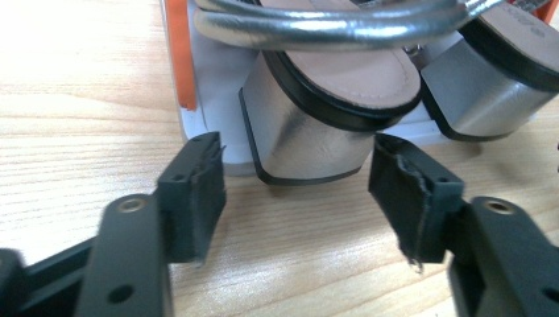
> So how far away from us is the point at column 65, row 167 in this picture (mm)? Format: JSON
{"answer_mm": 115}
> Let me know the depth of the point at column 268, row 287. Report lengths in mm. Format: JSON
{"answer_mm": 114}
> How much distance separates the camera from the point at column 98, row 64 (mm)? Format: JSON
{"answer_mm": 141}
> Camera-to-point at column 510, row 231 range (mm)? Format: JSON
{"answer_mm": 61}
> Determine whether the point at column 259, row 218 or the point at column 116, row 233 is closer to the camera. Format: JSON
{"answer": "point at column 116, row 233"}
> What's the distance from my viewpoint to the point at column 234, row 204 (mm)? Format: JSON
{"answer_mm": 126}
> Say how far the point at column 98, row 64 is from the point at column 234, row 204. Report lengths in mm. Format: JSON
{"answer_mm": 98}
